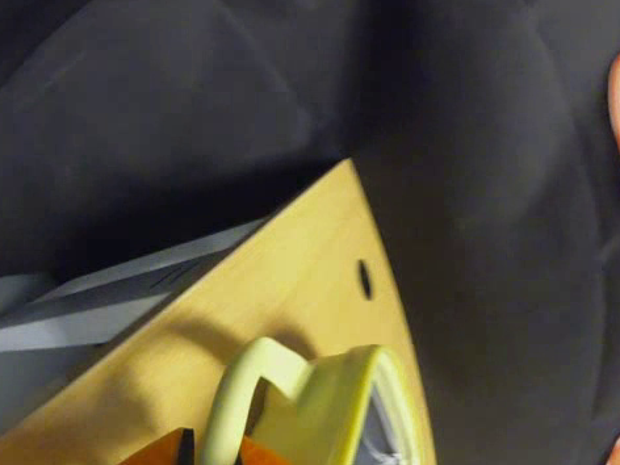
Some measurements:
- depth to the spot at (539, 424): 66.3 centimeters
- depth to the spot at (280, 159): 64.1 centimeters
- depth to the spot at (465, 280): 63.2 centimeters
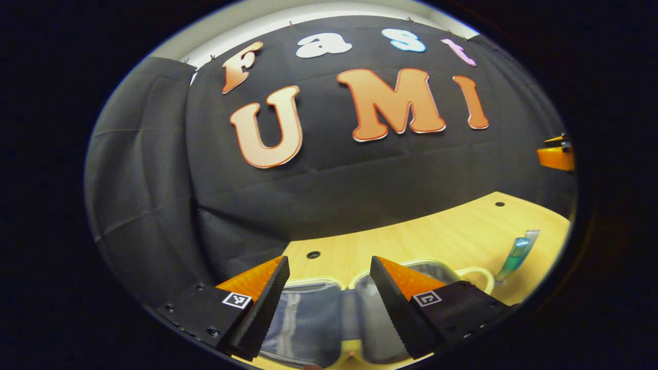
- depth to the spot at (384, 102): 50.5 centimeters
- depth to the light wooden bench seen at (411, 239): 53.7 centimeters
- depth to the spot at (281, 132): 57.1 centimeters
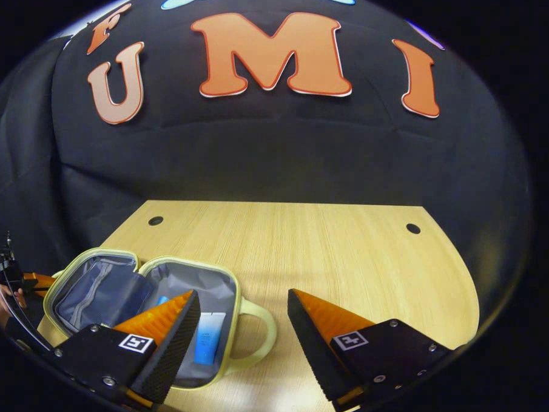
- depth to the small suitcase seen at (147, 284): 29.4 centimeters
- depth to the loop handle seen at (262, 333): 27.5 centimeters
- depth to the wooden table seen at (335, 254): 45.5 centimeters
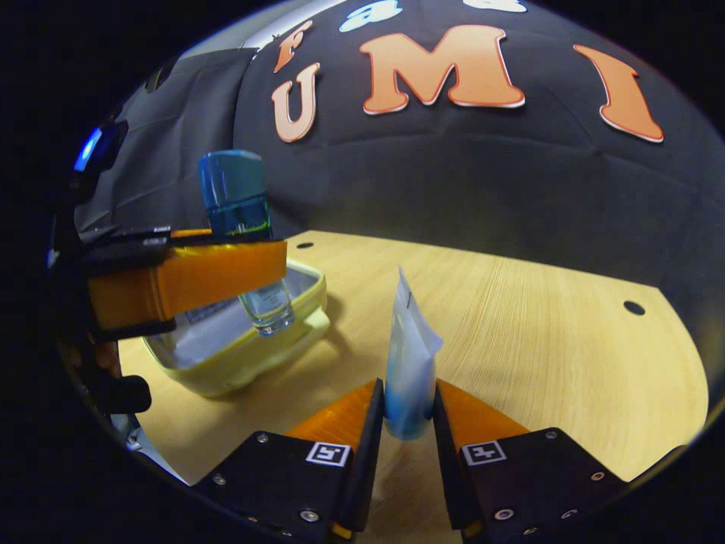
- depth to the open suitcase seen at (249, 344): 22.8 centimeters
- depth to the tube seen at (409, 363): 10.1 centimeters
- depth to the table seen at (559, 340): 24.4 centimeters
